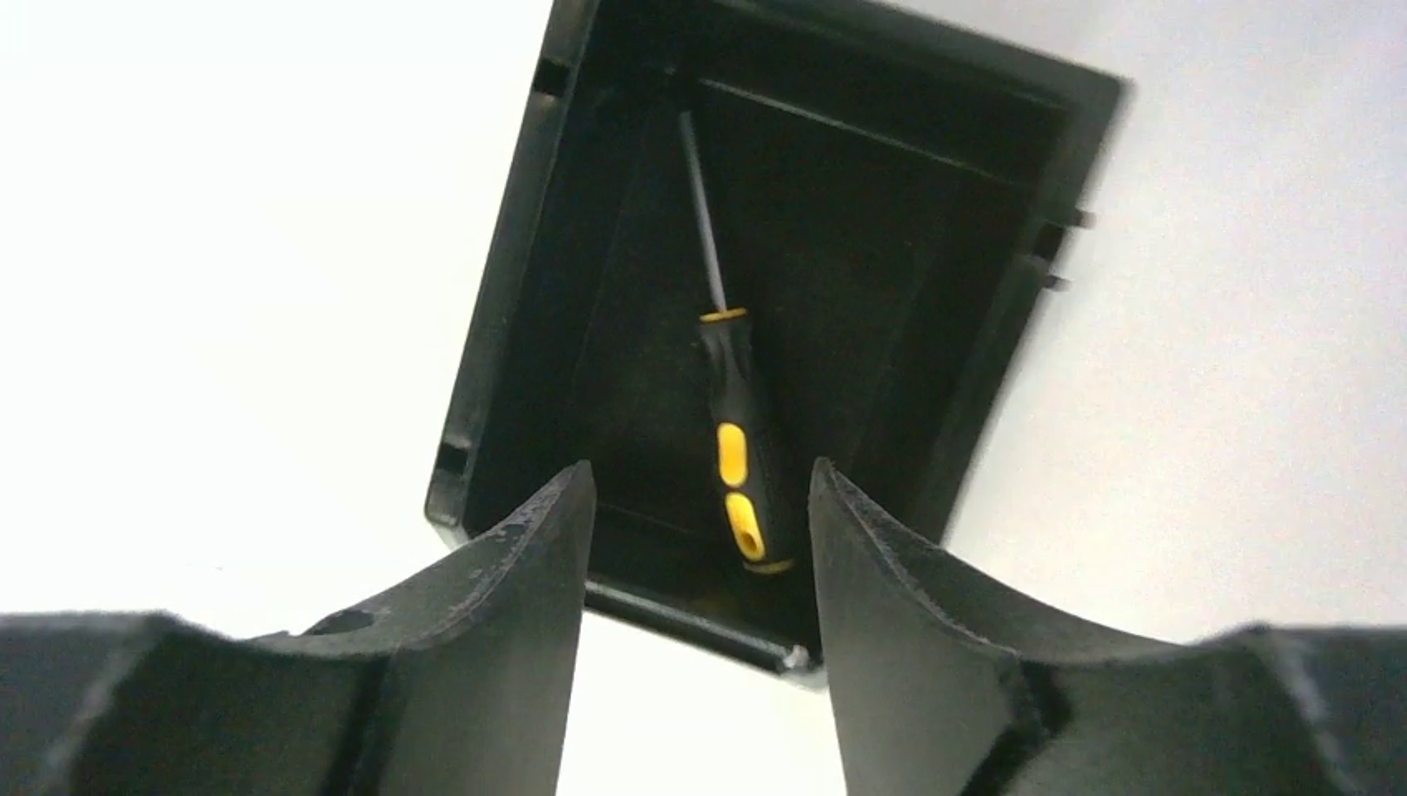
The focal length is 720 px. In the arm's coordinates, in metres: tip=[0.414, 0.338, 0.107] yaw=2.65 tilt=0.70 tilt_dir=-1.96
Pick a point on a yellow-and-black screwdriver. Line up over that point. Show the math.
Yellow-and-black screwdriver: pixel (735, 450)
Where the gripper would land: (724, 404)
Offset right in the image ~ 0.004 m
Offset up in the image ~ -0.014 m
Image right, in the arm's axes = (cos(yaw), sin(yaw)) = (cos(2.65), sin(2.65)) = (-0.882, 0.472)
Image up, in the arm's axes = (-sin(yaw), cos(yaw)) = (-0.472, -0.882)
Move = offset right * image right + offset up * image up = 0.004 * (-0.882, 0.472) + (-0.014) * (-0.472, -0.882) = (0.003, 0.014) m
Goal = tip + move = (0.414, 0.338) + (0.003, 0.014) = (0.417, 0.352) m
Distance to move = sqrt(0.003**2 + 0.014**2) = 0.014 m
Lined up before moving (within 0.02 m)? 0.014 < 0.02, so yes
